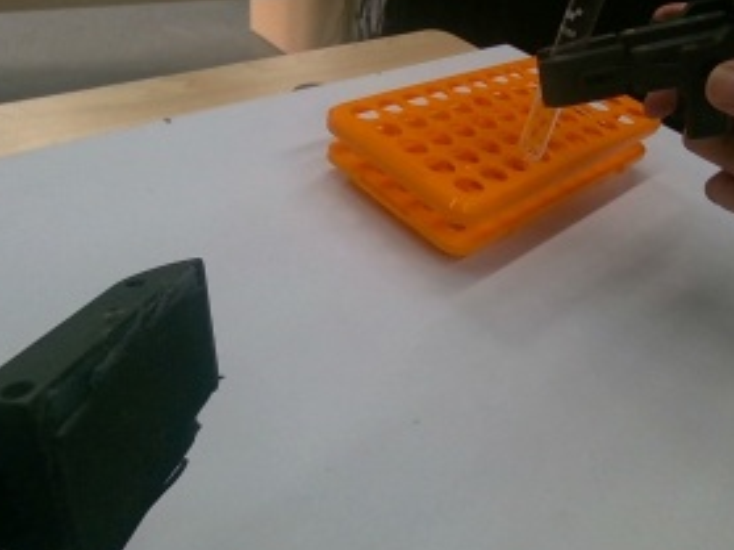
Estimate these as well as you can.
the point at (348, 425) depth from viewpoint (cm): 24.9
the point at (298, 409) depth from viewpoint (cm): 25.3
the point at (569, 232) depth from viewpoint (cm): 37.4
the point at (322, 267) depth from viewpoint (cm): 32.2
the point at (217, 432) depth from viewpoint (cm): 24.1
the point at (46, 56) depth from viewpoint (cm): 190.5
